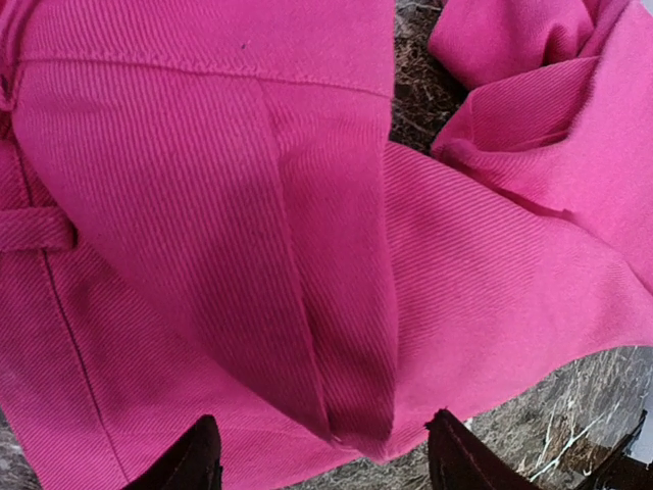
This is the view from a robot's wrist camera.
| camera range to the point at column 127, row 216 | 6.8 cm. |
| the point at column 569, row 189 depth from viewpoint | 10.8 cm. |
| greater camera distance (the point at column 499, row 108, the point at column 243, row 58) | The point at column 499, row 108. |
